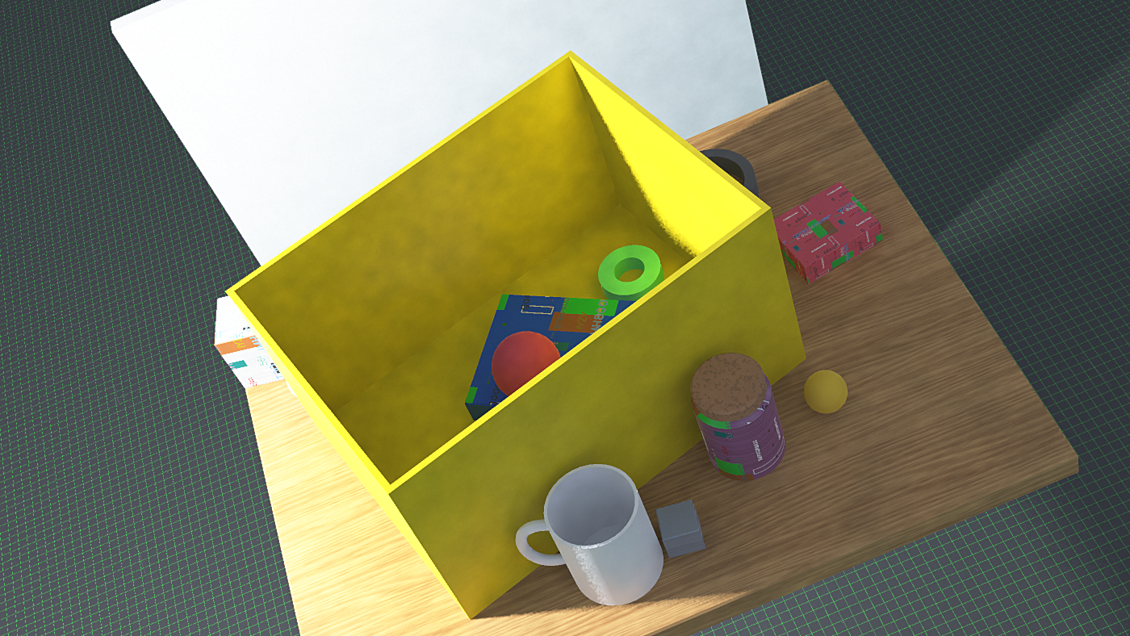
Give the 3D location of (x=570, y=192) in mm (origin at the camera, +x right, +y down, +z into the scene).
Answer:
(5, -129, 1632)

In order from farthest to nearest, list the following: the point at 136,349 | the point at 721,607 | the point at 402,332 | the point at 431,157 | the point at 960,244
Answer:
the point at 136,349
the point at 960,244
the point at 402,332
the point at 431,157
the point at 721,607

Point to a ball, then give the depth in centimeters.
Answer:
(825,391), 143.7 centimeters

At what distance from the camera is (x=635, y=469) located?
1.447m

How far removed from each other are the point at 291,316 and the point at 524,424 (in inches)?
12.16

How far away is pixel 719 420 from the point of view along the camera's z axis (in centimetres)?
137.0

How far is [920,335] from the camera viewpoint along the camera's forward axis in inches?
58.75

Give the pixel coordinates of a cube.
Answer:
(680, 529)

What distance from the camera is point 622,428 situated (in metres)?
1.399

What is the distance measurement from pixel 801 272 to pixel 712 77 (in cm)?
63.7

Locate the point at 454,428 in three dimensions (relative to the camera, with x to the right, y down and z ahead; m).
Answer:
(-0.109, 0.108, 1.562)

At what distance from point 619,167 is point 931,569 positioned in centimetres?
102.8

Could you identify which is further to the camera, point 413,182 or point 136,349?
point 136,349

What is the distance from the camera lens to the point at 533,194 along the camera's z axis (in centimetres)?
160.3

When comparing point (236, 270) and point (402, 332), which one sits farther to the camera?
point (236, 270)

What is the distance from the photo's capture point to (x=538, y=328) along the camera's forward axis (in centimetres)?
157.3

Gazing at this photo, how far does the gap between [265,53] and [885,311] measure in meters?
0.821

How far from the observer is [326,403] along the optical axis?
62.96 inches

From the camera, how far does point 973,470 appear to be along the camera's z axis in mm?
1392
